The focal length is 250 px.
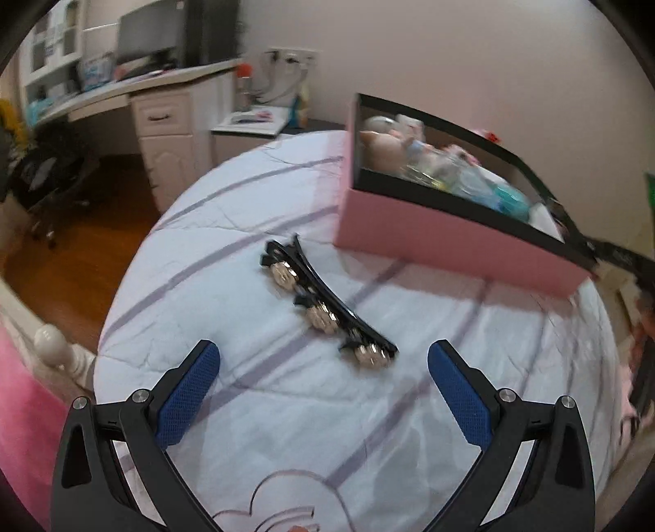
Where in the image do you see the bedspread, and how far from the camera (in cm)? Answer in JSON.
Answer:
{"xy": [416, 416], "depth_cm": 10.1}

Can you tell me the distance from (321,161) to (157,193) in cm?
113.2

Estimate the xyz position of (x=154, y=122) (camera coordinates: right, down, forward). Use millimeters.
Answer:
(-657, -578, 710)

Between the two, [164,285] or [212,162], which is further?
[212,162]

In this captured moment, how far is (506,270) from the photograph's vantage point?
16.2 cm

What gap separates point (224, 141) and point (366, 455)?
1146 mm

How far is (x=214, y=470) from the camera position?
7.2 centimetres

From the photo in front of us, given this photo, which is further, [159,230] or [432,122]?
[432,122]

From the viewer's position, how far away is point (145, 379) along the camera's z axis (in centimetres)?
9.0

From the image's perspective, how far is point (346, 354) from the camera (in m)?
0.118

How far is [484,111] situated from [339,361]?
4.926 ft

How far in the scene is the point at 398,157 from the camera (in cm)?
18.8

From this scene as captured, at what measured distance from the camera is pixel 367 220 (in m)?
0.147

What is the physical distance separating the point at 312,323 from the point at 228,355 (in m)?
0.044

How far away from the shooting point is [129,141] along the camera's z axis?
1316mm

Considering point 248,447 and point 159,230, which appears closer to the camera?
point 248,447

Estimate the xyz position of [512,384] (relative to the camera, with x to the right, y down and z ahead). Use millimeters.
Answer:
(124, 74, 115)

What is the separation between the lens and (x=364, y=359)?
0.113 m
